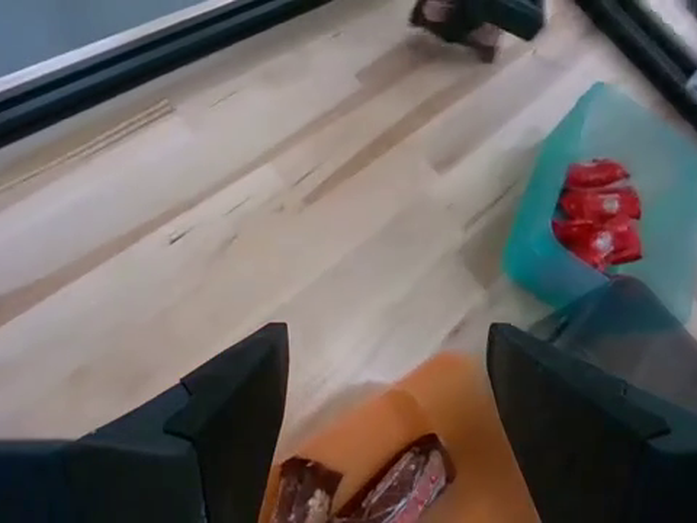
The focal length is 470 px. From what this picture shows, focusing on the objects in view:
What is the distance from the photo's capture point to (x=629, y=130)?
16.29 inches

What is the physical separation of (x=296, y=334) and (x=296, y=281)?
0.036m

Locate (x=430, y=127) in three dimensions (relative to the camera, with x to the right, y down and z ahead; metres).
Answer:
(0.071, -0.115, 0.404)

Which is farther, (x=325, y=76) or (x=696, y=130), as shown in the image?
(x=696, y=130)

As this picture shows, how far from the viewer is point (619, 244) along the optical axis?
36.7cm

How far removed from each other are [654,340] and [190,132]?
0.351 meters

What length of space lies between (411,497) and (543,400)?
0.695ft

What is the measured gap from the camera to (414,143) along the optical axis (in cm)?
39.2

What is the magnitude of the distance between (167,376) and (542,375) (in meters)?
0.240

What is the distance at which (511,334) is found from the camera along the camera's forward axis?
0.097 m

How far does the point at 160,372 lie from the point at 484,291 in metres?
0.236

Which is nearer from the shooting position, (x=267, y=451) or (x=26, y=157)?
(x=267, y=451)

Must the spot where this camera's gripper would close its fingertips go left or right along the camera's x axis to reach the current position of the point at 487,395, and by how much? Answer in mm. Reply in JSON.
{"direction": "right", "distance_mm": 67}

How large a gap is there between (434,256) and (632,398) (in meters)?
0.293

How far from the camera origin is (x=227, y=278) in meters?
0.303

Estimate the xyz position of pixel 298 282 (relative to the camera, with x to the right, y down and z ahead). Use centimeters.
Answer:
(-3.4, 1.4, 31.7)

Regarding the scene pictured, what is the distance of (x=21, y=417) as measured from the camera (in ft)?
0.797

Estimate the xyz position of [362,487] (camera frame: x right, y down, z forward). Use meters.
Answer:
(0.008, 0.137, 0.283)

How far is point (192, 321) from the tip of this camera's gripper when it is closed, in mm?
207

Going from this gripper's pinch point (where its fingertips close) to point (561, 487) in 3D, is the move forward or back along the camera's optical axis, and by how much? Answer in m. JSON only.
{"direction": "back", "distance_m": 0.033}

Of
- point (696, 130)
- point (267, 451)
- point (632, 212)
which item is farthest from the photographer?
point (696, 130)

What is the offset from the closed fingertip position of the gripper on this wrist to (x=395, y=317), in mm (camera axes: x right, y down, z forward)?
(22, 19, 222)

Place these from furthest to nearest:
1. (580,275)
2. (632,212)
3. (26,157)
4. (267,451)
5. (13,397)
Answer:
(632,212) > (580,275) > (26,157) > (13,397) > (267,451)

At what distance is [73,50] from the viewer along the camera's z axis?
312 mm

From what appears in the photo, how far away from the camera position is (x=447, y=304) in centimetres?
34.8

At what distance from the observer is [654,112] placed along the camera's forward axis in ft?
1.710
